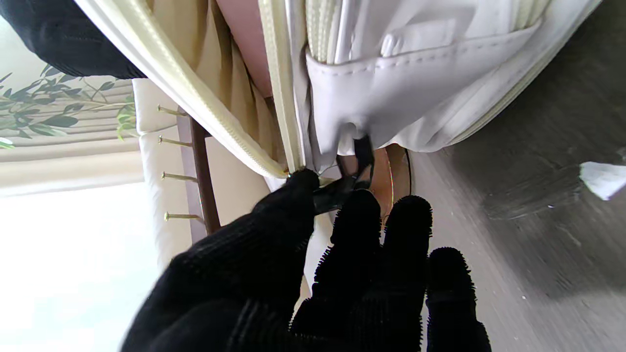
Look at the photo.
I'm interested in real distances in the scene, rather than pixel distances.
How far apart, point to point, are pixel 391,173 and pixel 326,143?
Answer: 3.6 inches
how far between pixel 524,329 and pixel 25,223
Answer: 27.3 inches
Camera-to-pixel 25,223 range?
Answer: 18.4 inches
